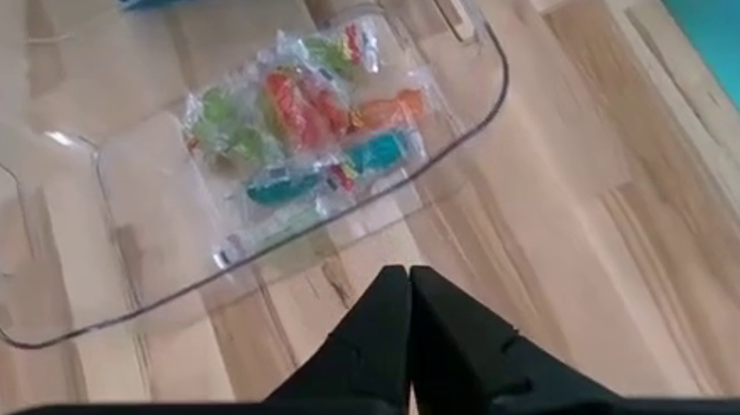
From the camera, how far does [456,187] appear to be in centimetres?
32.4

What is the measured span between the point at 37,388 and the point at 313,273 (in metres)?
0.189

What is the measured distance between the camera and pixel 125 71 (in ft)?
1.266

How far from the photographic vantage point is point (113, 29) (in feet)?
1.303

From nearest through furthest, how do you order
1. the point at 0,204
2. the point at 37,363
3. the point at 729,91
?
the point at 729,91 < the point at 37,363 < the point at 0,204

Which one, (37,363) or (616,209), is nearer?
(616,209)

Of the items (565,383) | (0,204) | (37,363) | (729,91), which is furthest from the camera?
(0,204)

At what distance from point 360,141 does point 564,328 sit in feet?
0.520

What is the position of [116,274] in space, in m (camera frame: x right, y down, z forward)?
(-0.162, 0.043, 0.347)

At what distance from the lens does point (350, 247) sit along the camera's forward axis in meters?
0.325

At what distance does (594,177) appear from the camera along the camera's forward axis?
31.2 cm

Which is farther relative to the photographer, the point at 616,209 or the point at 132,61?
the point at 132,61

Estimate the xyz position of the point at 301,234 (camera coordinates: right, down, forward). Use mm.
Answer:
(-41, 16, 333)

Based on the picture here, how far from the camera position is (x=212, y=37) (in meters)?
0.381

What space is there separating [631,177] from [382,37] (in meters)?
0.175

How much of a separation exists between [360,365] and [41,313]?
35.7 centimetres

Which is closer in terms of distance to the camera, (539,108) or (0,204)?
(539,108)

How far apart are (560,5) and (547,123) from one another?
3.17 inches

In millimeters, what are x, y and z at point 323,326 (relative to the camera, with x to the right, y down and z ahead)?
(-27, 69, 316)

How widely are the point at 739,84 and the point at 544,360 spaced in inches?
11.81

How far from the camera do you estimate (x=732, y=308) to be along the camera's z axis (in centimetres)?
28.3

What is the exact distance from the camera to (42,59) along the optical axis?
1.318 ft

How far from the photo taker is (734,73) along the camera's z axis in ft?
0.960
